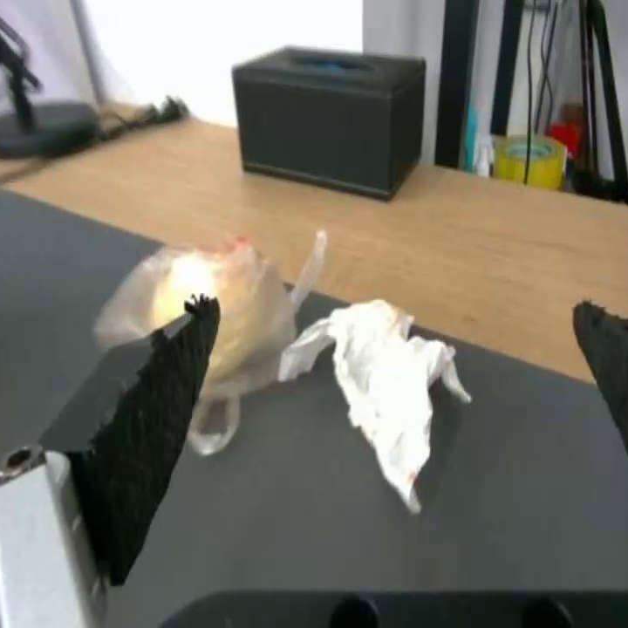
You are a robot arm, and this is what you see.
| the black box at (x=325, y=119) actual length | 22.2 centimetres |
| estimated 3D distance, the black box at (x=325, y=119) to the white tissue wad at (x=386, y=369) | 29.3 centimetres |
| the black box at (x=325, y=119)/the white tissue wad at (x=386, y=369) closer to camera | The white tissue wad |
